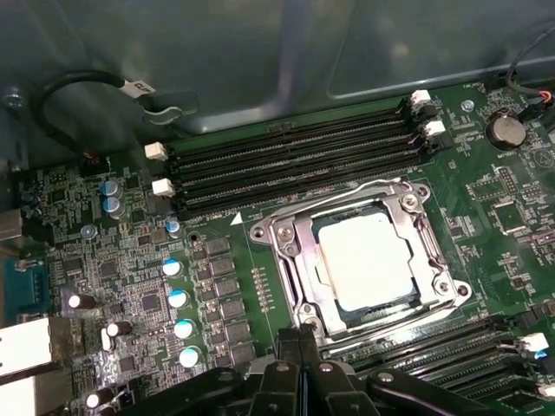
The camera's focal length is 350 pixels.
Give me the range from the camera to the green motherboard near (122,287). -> Along the camera's viewing axis, the green motherboard near (122,287) is 16.4 cm out.
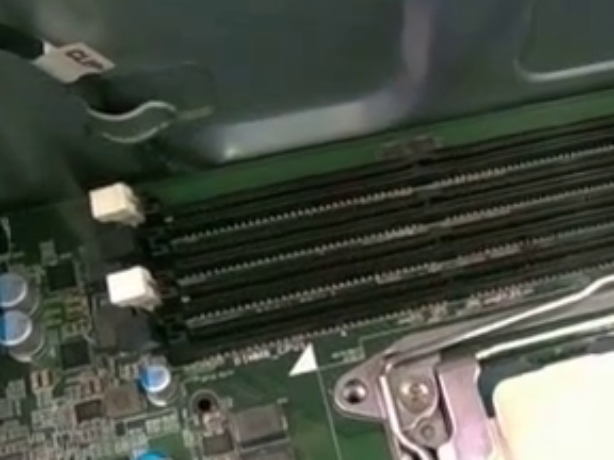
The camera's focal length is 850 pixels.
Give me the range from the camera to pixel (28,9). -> Along the camera's viewing axis, pixel (28,9) is 16.2 cm out.
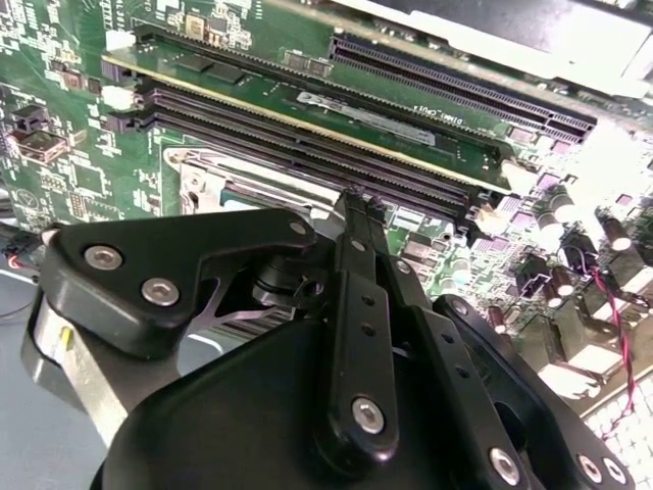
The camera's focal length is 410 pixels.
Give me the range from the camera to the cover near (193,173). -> Along the camera's viewing axis, the cover near (193,173) is 17.7 cm out.
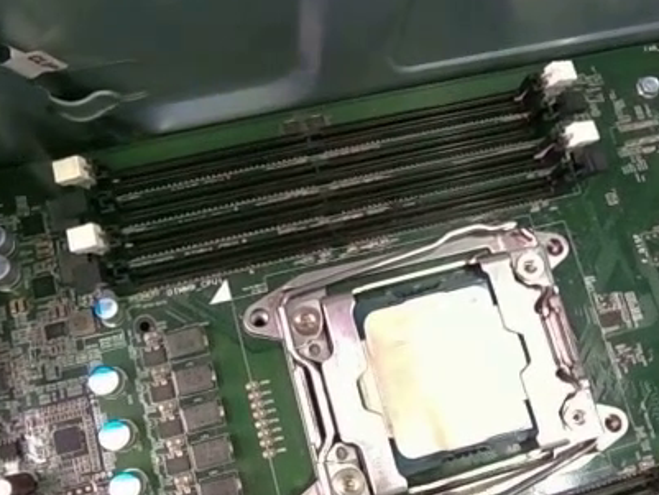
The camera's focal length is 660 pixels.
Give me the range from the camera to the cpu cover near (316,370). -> Along the camera's viewing axis, the cpu cover near (316,370) is 18.2 cm out.
